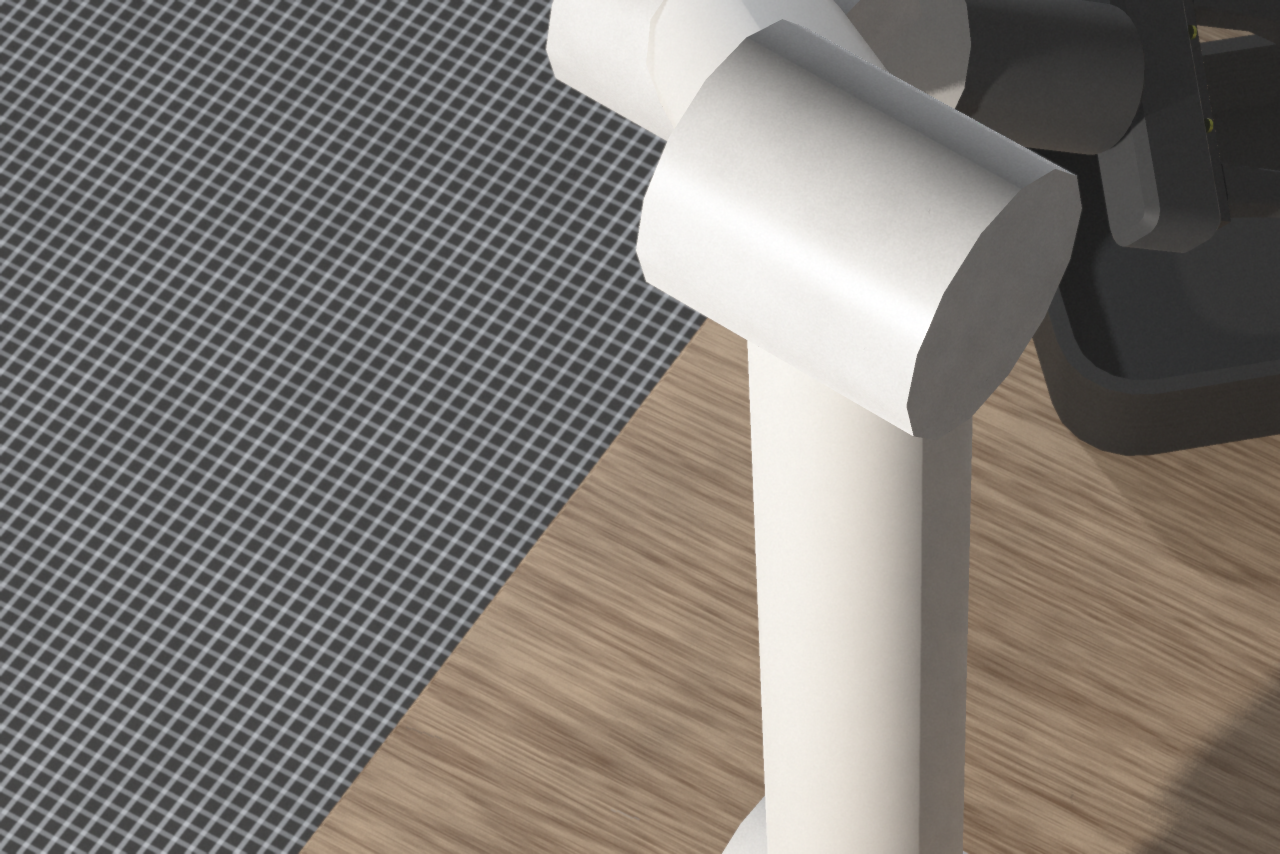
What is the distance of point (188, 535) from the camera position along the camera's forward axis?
313.9cm

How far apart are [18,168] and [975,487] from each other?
1427mm

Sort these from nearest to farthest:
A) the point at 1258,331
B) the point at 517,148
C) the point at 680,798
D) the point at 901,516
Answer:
the point at 901,516
the point at 680,798
the point at 1258,331
the point at 517,148

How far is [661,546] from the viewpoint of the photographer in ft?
6.523

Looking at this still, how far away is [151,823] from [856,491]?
1637 mm

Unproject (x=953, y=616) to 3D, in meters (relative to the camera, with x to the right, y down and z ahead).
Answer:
(0.092, 0.055, 1.505)

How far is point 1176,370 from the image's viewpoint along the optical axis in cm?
203.3

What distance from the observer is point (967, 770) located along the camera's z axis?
192.5 centimetres

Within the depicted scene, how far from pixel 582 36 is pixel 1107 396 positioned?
0.429m

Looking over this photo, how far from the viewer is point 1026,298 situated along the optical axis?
1382 mm

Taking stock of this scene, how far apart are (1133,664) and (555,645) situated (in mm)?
219

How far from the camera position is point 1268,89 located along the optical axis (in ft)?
6.915

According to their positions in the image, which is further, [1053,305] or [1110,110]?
[1053,305]

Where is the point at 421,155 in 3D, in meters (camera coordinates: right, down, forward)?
(-0.141, -0.175, 3.317)

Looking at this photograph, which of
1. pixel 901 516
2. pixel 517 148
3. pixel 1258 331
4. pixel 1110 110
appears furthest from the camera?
pixel 517 148

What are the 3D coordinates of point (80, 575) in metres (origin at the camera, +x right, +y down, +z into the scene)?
(-0.339, 0.090, 3.122)

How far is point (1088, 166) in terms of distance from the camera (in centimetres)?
209.6

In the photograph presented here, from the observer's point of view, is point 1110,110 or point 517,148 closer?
point 1110,110

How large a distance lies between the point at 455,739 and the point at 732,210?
24.25 inches

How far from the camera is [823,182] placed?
1.343 metres

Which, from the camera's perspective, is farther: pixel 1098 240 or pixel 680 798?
pixel 1098 240

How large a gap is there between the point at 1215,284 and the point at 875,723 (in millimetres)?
573

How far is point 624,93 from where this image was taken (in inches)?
63.88
